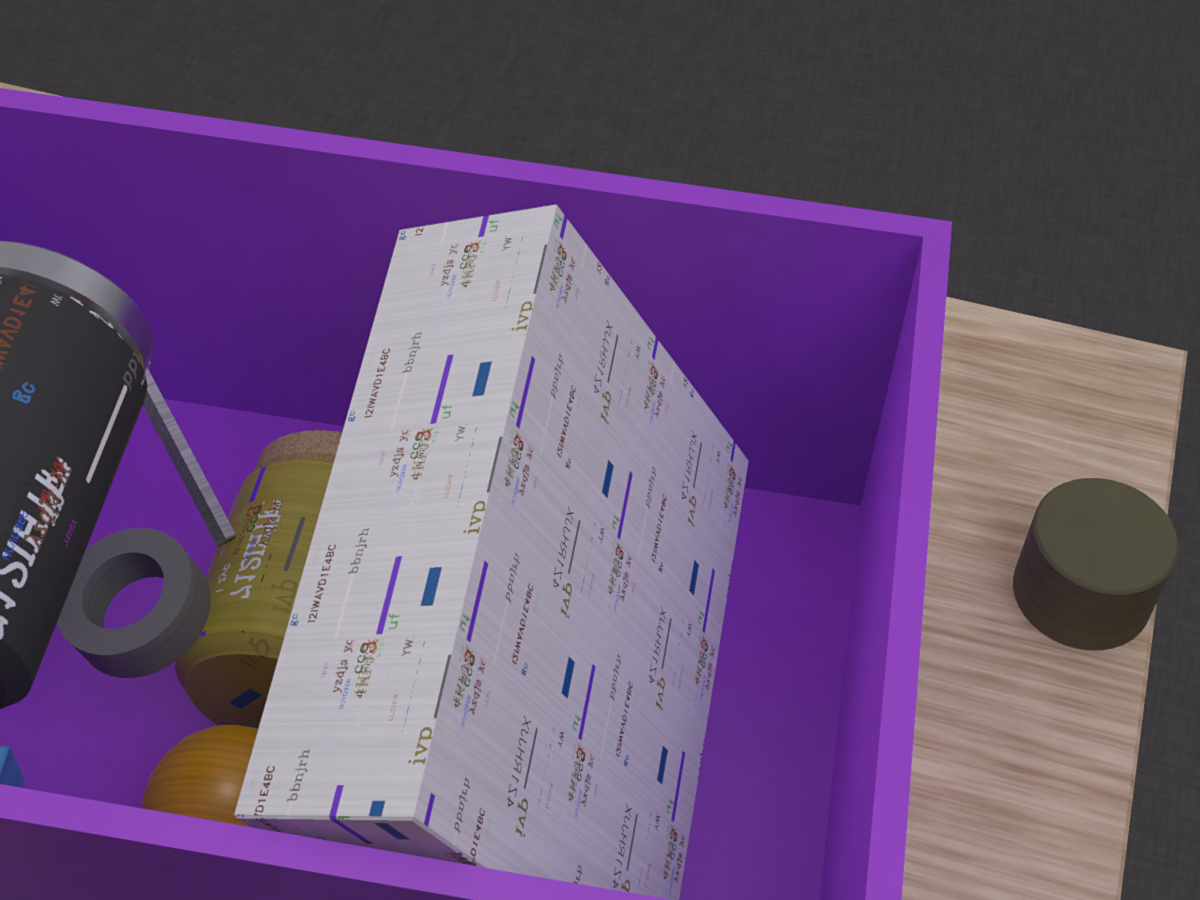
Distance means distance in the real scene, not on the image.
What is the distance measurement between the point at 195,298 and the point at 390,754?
0.329m

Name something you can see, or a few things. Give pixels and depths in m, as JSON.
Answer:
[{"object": "box", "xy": [508, 577], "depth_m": 0.562}]

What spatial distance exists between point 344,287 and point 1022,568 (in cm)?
30.8

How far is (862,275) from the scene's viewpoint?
71.5cm

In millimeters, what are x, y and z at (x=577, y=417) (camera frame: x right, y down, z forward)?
(-7, -11, 610)

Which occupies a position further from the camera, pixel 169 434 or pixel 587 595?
pixel 169 434

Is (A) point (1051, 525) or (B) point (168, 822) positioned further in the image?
(A) point (1051, 525)

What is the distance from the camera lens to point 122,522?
807 mm

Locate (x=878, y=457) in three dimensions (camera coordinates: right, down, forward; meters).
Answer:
(0.113, 0.003, 0.755)

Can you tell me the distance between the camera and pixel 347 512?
578 mm

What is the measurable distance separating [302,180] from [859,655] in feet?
0.924

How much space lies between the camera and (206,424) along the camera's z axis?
84.2cm

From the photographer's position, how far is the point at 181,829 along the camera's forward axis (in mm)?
535

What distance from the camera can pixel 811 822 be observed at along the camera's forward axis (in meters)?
0.727

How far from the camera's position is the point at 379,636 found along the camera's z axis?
0.546 metres

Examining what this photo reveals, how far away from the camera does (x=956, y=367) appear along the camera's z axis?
2.900 ft

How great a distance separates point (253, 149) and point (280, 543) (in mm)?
152

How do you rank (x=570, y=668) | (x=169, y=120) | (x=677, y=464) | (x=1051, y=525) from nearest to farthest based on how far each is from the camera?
(x=570, y=668) < (x=677, y=464) < (x=169, y=120) < (x=1051, y=525)
